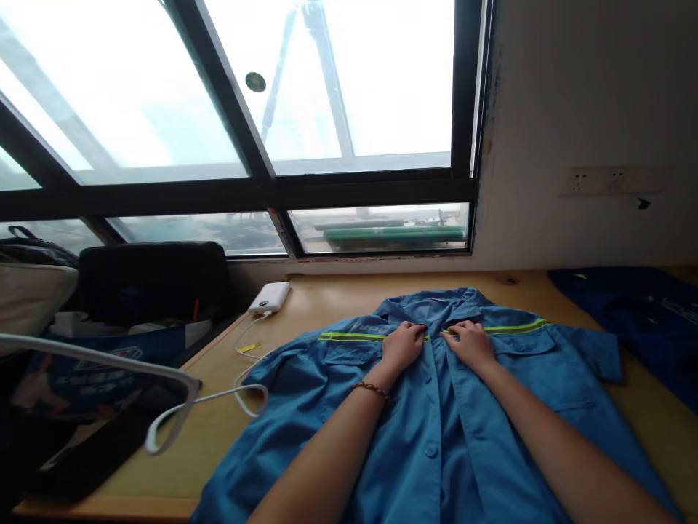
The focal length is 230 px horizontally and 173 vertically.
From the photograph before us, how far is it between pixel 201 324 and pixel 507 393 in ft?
2.94

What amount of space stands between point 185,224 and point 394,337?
131.5cm

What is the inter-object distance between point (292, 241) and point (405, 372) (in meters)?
0.59

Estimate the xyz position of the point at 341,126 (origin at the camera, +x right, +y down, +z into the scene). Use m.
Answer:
(-0.027, -0.808, 1.056)

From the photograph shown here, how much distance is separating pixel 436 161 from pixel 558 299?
0.58 meters

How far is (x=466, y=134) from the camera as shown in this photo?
48.6 centimetres

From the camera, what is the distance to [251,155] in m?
0.65

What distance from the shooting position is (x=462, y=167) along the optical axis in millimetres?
533

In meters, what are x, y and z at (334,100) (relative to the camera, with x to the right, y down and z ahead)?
(-0.055, -0.903, 0.991)

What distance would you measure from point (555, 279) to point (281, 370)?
72.6cm

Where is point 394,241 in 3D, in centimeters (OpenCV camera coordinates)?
(15.4, -9.1, 75.6)

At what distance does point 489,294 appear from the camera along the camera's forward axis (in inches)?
21.90

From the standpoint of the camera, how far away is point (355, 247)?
82.2 cm

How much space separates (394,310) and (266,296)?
373 millimetres

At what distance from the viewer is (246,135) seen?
2.063 ft

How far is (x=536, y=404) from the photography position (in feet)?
0.82

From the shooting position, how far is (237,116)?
603 millimetres

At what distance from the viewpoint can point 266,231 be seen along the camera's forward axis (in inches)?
43.67
